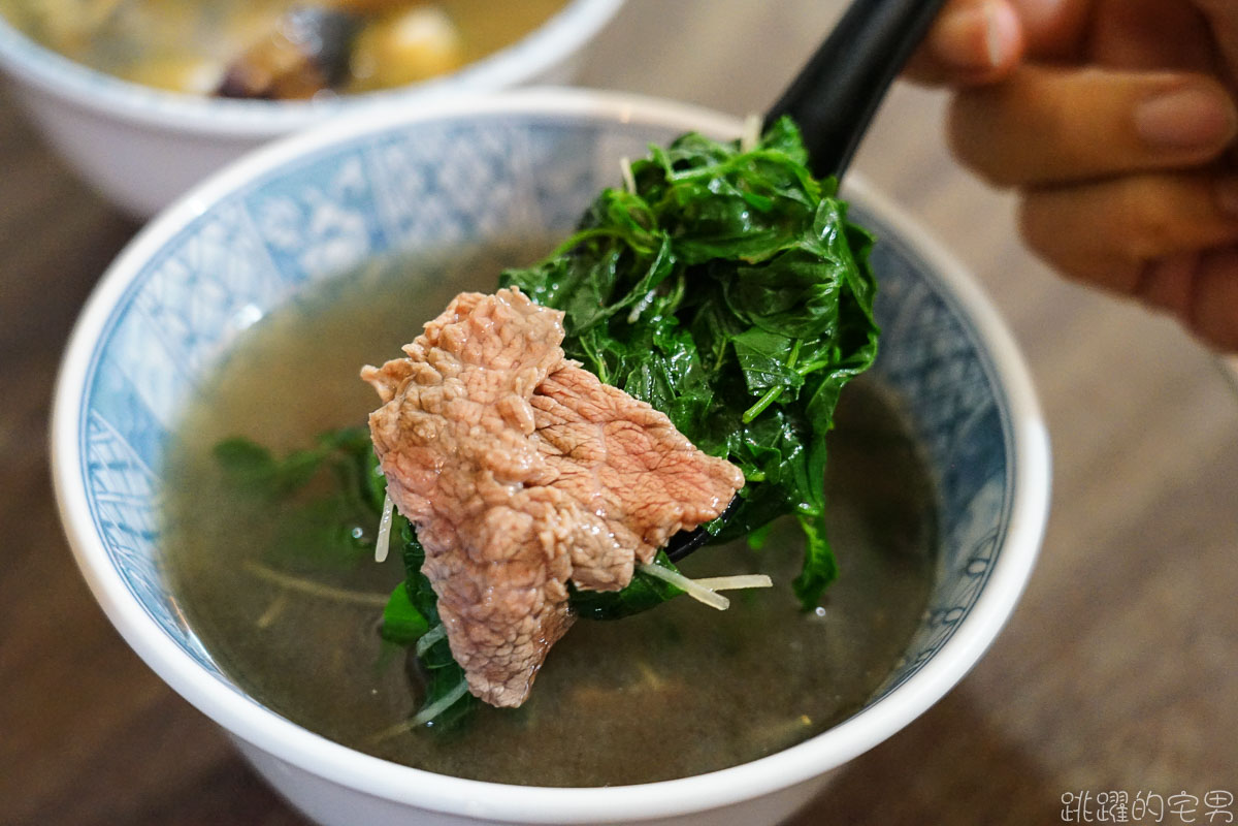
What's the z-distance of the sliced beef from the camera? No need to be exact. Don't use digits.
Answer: eighteen centimetres
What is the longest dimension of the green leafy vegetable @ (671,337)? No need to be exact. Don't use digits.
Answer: eight centimetres
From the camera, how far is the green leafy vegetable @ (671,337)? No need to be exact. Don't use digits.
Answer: twenty centimetres
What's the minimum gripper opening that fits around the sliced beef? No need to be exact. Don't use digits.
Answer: four centimetres
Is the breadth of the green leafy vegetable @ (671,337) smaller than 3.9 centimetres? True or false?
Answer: false
